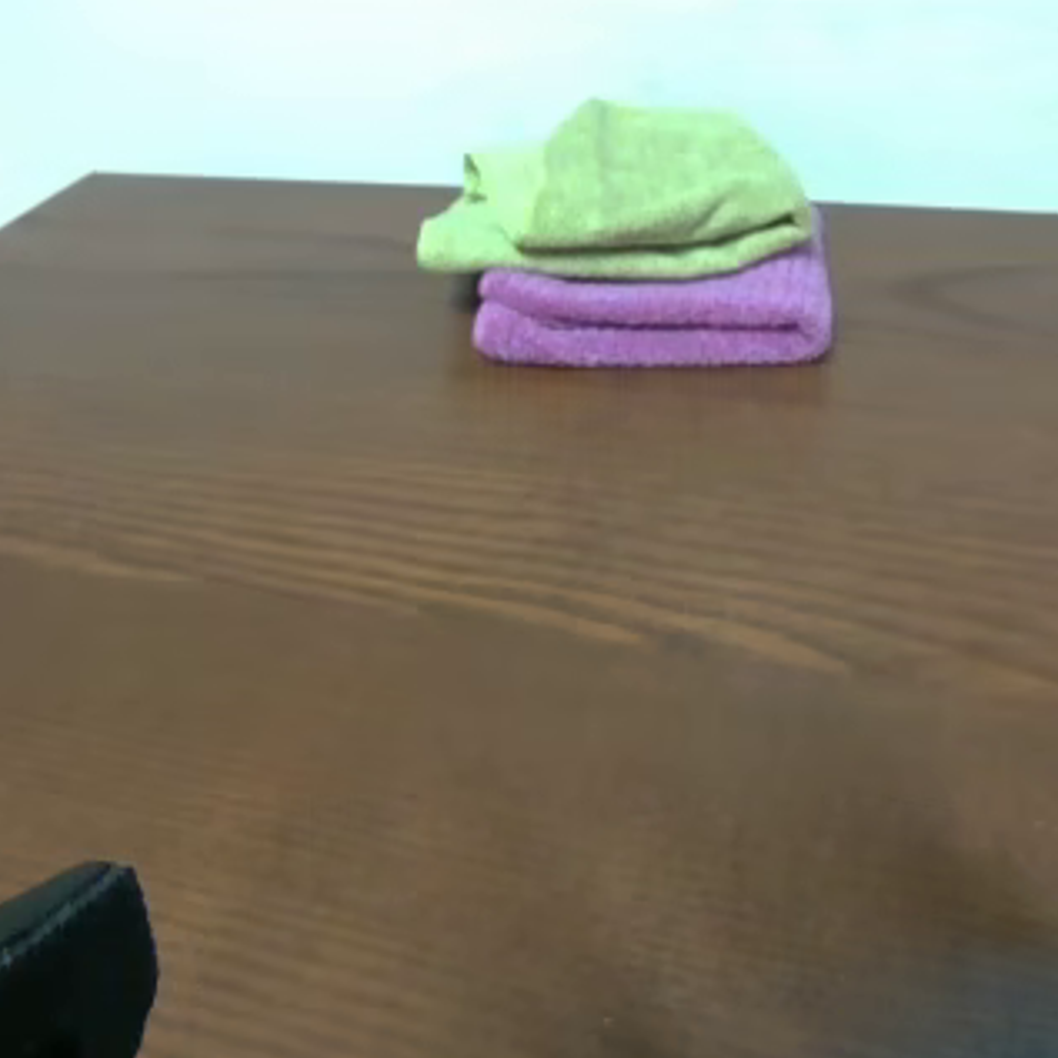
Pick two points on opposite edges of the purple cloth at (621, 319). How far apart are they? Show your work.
True size ~ 14.9 cm
Opposite edges: (475, 339), (829, 292)
Size in pixels = sqrt((829 - 475)**2 + (339 - 292)**2) = 357 px
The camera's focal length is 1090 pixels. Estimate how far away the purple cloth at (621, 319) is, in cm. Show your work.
Depth = focal length * true size / size in pixels = 1090 * 14.9 / 357 = 45.5 cm
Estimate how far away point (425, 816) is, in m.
0.29
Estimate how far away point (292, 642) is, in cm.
34.3
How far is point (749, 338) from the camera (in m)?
0.45
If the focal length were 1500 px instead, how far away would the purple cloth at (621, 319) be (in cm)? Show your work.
Depth = focal length * true size / size in pixels = 1500 * 14.9 / 357 = 62.6 cm
